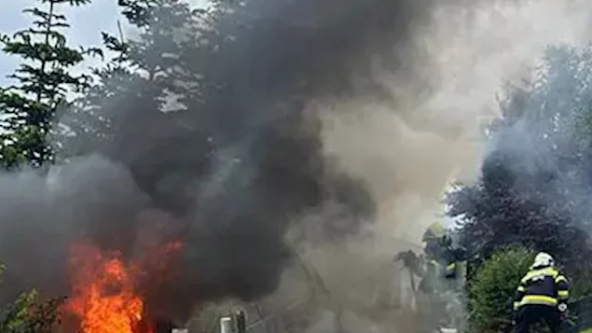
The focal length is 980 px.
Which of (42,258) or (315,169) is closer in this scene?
(42,258)

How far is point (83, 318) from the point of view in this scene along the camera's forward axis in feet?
31.7

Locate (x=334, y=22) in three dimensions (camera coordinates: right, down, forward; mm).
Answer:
(466, -1729, 11900)

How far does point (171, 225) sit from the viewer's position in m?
10.9

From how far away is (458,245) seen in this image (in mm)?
14400

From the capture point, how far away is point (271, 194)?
465 inches

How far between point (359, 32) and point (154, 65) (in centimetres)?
285

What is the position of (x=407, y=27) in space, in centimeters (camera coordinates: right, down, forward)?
(138, -171, 1212)

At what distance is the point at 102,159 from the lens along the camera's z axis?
11123mm

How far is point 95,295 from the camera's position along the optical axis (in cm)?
983

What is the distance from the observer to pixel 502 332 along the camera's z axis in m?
20.2

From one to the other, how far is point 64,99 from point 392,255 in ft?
41.3

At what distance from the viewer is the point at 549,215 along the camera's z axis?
24988 mm

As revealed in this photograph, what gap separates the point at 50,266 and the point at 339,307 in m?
3.32

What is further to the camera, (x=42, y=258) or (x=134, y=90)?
(x=134, y=90)

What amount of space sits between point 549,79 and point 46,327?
1989cm

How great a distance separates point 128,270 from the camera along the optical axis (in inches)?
401

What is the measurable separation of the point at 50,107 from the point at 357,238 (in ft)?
41.5

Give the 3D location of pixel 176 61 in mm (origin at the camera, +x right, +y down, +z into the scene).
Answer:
(-1554, -1371, 12965)

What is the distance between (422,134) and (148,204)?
422 centimetres
